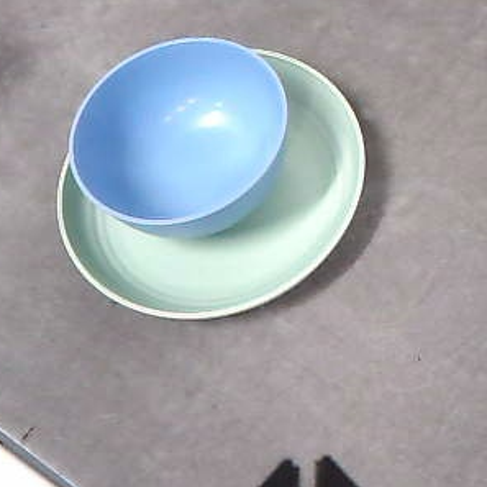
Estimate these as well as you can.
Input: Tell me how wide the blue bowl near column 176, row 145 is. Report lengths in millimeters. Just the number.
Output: 129
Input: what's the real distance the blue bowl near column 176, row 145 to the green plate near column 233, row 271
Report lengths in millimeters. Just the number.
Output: 101
